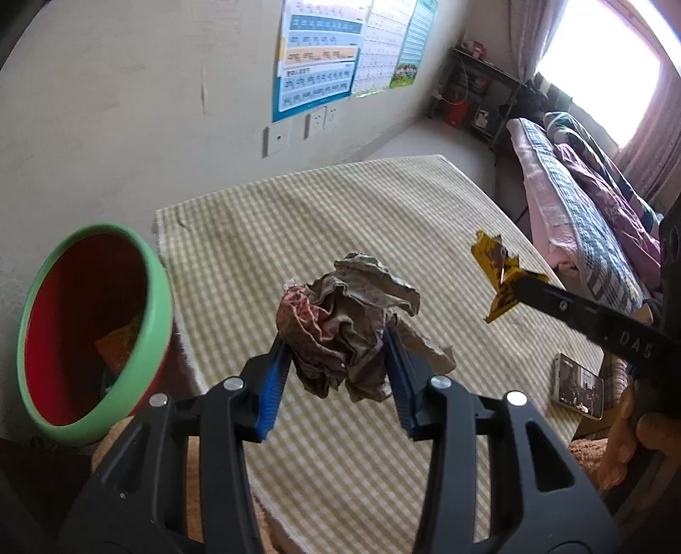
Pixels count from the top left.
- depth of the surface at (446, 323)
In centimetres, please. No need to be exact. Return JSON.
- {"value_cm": 26}
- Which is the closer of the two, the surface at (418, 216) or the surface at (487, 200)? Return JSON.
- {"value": "surface at (418, 216)"}
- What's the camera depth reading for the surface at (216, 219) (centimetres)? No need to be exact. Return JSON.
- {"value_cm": 28}
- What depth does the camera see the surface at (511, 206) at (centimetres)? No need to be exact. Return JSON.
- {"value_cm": 109}
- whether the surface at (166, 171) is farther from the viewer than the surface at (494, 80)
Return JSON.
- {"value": false}
